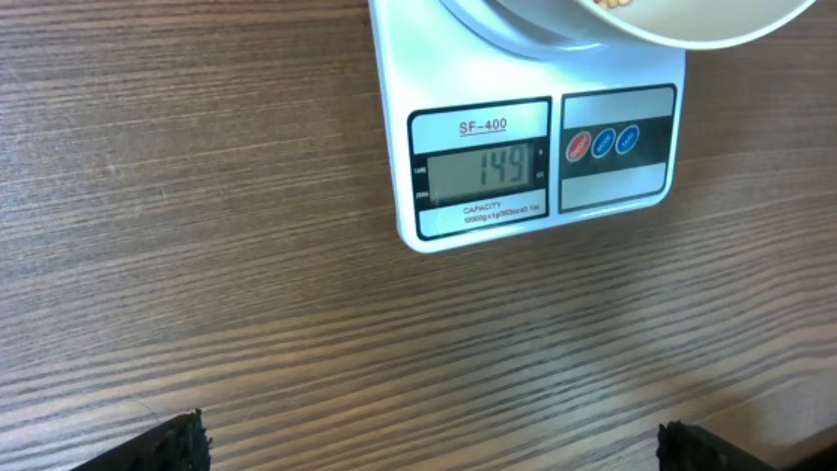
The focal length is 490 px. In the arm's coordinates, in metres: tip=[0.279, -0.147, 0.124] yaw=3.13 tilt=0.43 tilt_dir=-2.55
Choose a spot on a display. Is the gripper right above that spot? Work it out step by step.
Display: pixel (483, 172)
Spot straight below the gripper: (337, 282)
Error right in the image: about 0.061 m
Error up in the image: about 0.050 m
Image right, in the arm's axes = (cos(yaw), sin(yaw)) = (cos(3.13), sin(3.13)) = (-1.000, 0.012)
Image up, in the arm's axes = (-sin(yaw), cos(yaw)) = (-0.012, -1.000)
Move = error right * image right + error up * image up = 0.061 * (-1.000, 0.012) + 0.050 * (-0.012, -1.000) = (-0.062, -0.049) m
Goal = tip + move = (0.279, -0.147) + (-0.062, -0.049) = (0.217, -0.196) m
Length of the move = sqrt((-0.062)^2 + (-0.049)^2) = 0.079 m
Lined up (within 0.02 m)? 0.079 >= 0.02, so no
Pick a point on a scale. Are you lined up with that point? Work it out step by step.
Scale: pixel (532, 113)
Spot straight below the gripper: (337, 282)
Error right in the image: about 0.083 m
Error up in the image: about 0.075 m
Image right, in the arm's axes = (cos(yaw), sin(yaw)) = (cos(3.13), sin(3.13)) = (-1.000, 0.012)
Image up, in the arm's axes = (-sin(yaw), cos(yaw)) = (-0.012, -1.000)
Move = error right * image right + error up * image up = 0.083 * (-1.000, 0.012) + 0.075 * (-0.012, -1.000) = (-0.084, -0.074) m
Goal = tip + move = (0.279, -0.147) + (-0.084, -0.074) = (0.195, -0.221) m
Length of the move = sqrt((-0.084)^2 + (-0.074)^2) = 0.112 m
Lined up (within 0.02 m)? 0.112 >= 0.02, so no
